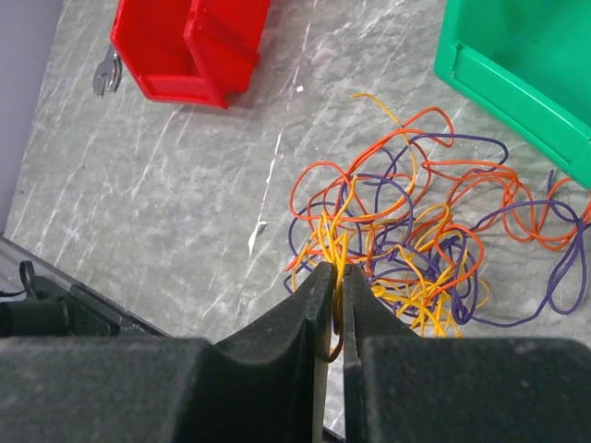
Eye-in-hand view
Prompt: If the robot shifts sideways to the camera's left, does it go toward or away from the red bin seen at (205, 41)?
Response: toward

Prompt: If this photo were rotated a quarter turn clockwise, which part would the red bin seen at (205, 41) end up in, top or bottom?
Response: top

